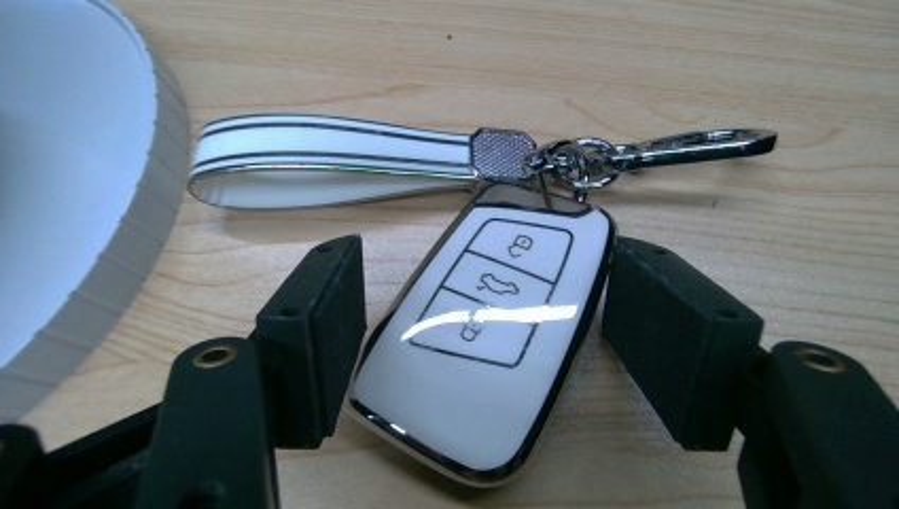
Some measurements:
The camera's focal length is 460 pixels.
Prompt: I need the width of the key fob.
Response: 3.7 centimeters, roughly.

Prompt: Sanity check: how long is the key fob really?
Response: About 6.4 centimeters, I think.

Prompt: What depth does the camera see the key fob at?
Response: About 9.3 centimeters from the camera.

